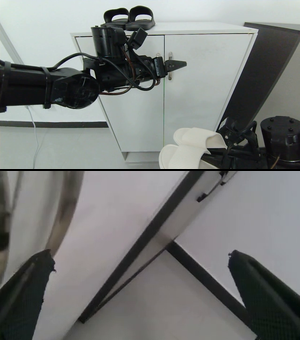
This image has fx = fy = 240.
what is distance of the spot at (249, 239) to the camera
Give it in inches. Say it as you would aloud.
forty-one inches

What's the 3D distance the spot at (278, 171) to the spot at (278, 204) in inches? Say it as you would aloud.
five inches

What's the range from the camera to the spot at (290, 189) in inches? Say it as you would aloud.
thirty-seven inches

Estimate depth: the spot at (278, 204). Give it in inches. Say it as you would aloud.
thirty-eight inches

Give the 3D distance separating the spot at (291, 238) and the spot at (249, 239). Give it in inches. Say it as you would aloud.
six inches

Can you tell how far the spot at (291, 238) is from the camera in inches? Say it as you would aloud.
thirty-nine inches

